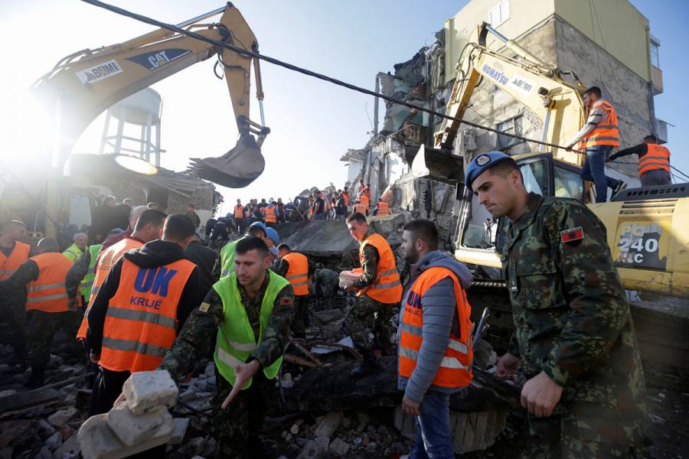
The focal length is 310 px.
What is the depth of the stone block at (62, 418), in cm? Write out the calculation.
Endpoints: (51, 425), (74, 407)
Physical span ≈ 30.2 cm
Span in the image = √((74 − 51)² + (425 − 407)²) = 29 px
Depth = focal length × physical span ÷ span in the image = 310 × 30.2 ÷ 29 = 322.8 cm
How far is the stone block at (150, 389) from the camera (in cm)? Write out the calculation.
Endpoints: (122, 391), (178, 391)
Physical span ≈ 22.7 cm
Span in the image = 178 − 122 = 56 px
Depth = focal length × physical span ÷ span in the image = 310 × 22.7 ÷ 56 = 125.7 cm
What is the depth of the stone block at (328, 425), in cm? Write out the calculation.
Endpoints: (334, 411), (320, 438)
Physical span ≈ 29.9 cm
Span in the image = √((334 − 320)² + (438 − 411)²) = 30 px
Depth = focal length × physical span ÷ span in the image = 310 × 29.9 ÷ 30 = 309.0 cm
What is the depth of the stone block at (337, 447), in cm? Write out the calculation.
Endpoints: (330, 443), (347, 454)
Physical span ≈ 18.4 cm
Span in the image = √((347 − 330)² + (454 − 443)²) = 20 px
Depth = focal length × physical span ÷ span in the image = 310 × 18.4 ÷ 20 = 285.2 cm
